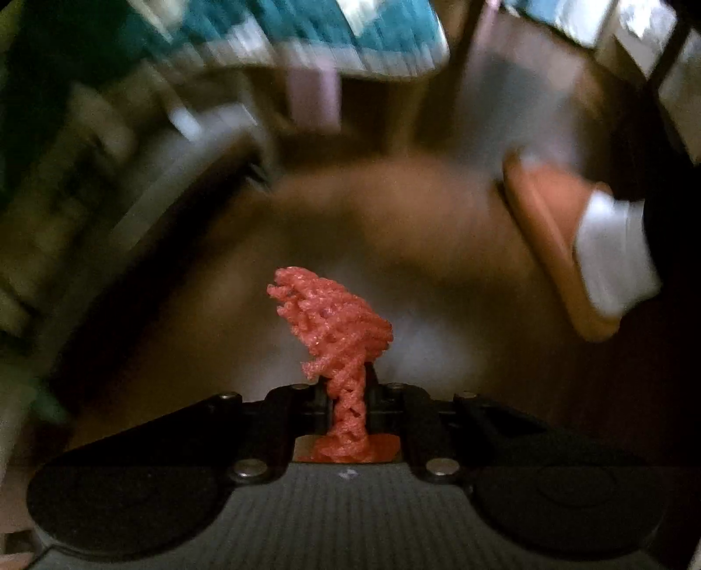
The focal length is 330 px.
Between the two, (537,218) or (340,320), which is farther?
(537,218)

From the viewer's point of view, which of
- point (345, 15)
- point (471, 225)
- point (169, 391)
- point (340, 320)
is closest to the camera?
point (340, 320)

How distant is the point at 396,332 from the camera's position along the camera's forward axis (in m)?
0.279

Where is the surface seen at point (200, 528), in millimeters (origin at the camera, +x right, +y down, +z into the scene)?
(-24, 39, 40)

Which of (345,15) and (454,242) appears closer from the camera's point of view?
(345,15)

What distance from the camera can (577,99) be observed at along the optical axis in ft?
1.650

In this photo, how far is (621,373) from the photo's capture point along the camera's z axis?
26.8 cm

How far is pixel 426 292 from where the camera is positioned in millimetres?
295

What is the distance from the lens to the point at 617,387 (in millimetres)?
262

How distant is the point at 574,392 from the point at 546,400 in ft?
0.128

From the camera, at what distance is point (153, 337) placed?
0.876 ft

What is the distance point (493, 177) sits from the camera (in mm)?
363

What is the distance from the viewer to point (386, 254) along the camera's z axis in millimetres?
309

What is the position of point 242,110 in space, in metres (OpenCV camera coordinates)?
(-0.091, -0.158, 0.246)

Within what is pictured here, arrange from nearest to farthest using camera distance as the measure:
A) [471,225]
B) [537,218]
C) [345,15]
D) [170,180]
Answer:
1. [345,15]
2. [170,180]
3. [537,218]
4. [471,225]

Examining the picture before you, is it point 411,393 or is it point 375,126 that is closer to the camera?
point 411,393

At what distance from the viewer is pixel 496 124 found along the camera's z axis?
41.2 cm

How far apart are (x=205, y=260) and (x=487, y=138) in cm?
39.4

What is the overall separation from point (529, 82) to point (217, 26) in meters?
0.629

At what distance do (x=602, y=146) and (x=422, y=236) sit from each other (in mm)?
479

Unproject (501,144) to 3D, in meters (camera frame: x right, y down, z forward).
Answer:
(0.219, -0.208, 0.393)

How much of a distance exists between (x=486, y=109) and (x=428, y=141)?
15.7cm

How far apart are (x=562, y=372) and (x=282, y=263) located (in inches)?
11.66
